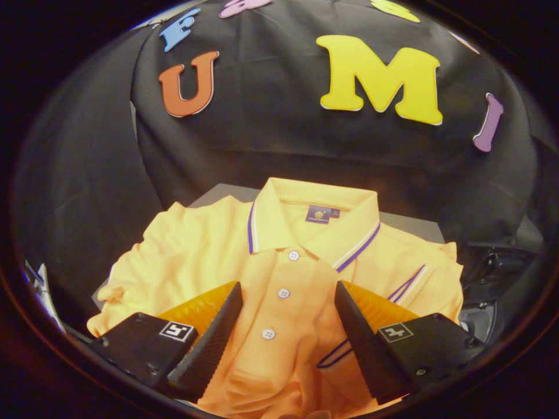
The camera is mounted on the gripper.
Let me know the depth of point (209, 336). I need it in mm.
=> 66 mm
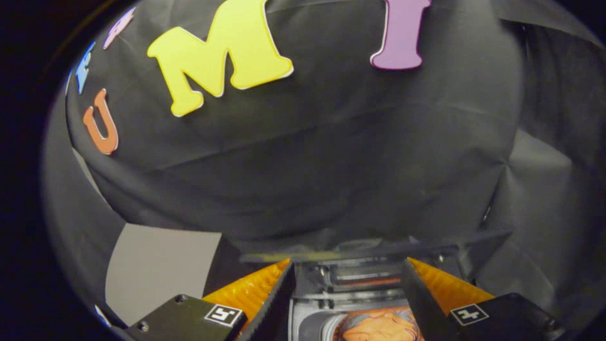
Let me know the depth of point (227, 212). I need it in mm.
=> 753 mm
